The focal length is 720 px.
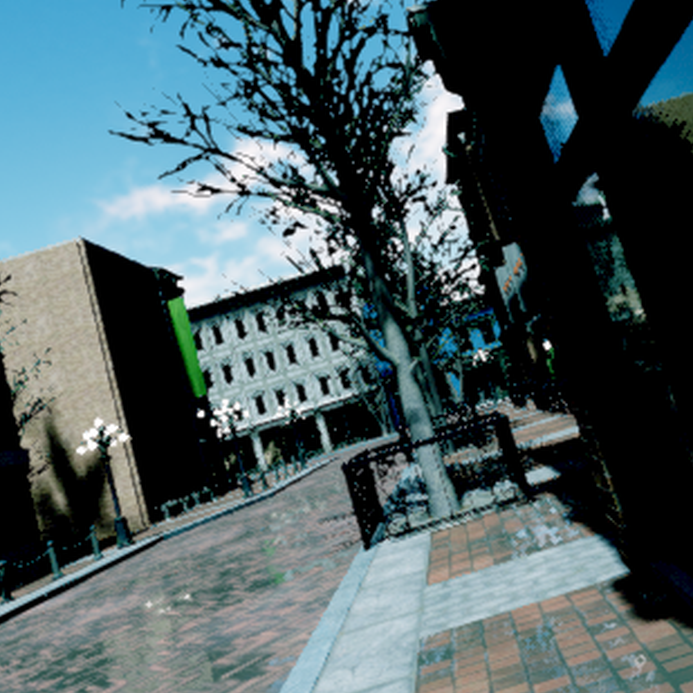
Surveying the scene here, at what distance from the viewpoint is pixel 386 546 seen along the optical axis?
848cm

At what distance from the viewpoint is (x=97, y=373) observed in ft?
98.0

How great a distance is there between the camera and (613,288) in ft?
13.5

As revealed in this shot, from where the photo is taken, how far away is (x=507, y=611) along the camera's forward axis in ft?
15.8

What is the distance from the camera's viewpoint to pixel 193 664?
667 centimetres

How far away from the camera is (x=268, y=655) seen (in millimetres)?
6157

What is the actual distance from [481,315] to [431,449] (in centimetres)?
4518

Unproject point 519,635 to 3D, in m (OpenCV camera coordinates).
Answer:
(1.05, 1.70, 4.28)

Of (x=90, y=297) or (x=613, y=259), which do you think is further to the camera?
(x=90, y=297)

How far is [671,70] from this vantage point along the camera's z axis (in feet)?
8.08

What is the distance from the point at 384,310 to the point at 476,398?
45475 mm

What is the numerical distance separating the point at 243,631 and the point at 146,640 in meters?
1.66

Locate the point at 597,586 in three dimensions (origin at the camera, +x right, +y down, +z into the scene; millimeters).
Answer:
(1678, 1573, 4677)

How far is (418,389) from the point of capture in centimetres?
946

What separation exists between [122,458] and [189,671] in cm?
2414

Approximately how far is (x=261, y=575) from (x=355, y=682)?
19.8 ft

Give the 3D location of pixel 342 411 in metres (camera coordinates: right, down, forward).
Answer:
(0.01, 4.72, 54.73)

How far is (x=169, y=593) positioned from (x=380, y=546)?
4.20 metres

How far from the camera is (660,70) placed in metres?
2.55
